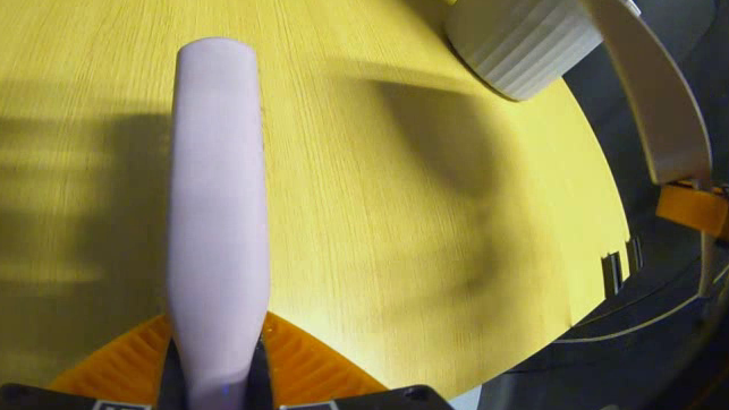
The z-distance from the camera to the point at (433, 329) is 0.268 m.
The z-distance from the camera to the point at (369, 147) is 0.300 m.
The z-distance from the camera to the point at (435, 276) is 0.286 m.
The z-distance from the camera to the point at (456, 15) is 0.460 m.
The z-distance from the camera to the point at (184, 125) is 0.108 m.
